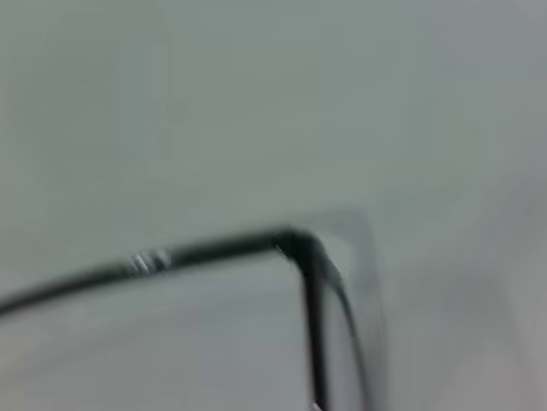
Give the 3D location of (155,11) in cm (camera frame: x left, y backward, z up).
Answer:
(3.3, -30.8, 5.4)

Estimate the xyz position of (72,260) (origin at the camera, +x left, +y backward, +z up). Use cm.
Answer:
(5.3, -29.4, -1.5)

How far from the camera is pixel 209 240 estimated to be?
11.33 inches

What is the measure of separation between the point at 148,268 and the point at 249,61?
0.062 meters

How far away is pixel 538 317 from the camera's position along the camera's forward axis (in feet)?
0.876

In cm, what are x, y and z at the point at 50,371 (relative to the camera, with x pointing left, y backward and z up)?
(5.7, -28.7, -4.2)

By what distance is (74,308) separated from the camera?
290 mm

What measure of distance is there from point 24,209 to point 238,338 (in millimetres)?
70

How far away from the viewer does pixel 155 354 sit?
11.14 inches

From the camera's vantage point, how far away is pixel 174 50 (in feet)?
0.998

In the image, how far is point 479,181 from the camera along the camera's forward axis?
10.95 inches

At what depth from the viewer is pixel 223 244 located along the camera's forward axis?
287 millimetres

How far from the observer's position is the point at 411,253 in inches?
10.89

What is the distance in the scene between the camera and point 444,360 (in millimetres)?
269

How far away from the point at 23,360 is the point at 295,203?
8.1cm

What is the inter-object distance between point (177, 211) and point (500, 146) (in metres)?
0.084

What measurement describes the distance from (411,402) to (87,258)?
9.1 cm

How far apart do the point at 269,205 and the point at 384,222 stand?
3.0cm
